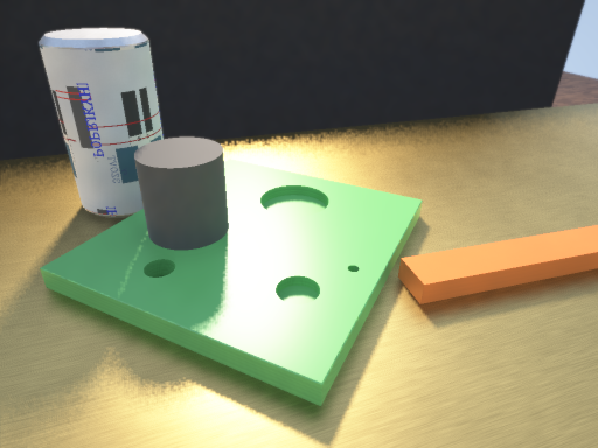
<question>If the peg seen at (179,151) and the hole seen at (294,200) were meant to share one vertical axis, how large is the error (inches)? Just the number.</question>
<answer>3</answer>
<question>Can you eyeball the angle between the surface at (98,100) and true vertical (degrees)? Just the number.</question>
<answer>0</answer>
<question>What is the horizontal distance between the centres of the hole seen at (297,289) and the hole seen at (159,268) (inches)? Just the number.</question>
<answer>3</answer>
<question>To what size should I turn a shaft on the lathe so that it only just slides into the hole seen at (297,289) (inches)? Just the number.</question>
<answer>1</answer>
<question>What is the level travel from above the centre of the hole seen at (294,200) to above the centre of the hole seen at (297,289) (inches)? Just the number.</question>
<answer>4</answer>
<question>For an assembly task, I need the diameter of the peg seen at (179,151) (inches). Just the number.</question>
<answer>2</answer>
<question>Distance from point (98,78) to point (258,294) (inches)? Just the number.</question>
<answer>7</answer>
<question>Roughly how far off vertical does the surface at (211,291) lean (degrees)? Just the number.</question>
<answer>90</answer>
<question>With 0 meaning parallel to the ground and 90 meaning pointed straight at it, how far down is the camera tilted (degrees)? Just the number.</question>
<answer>30</answer>
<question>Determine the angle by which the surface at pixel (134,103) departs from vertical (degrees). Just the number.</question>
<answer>0</answer>
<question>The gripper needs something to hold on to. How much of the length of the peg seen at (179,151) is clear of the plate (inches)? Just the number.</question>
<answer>2</answer>
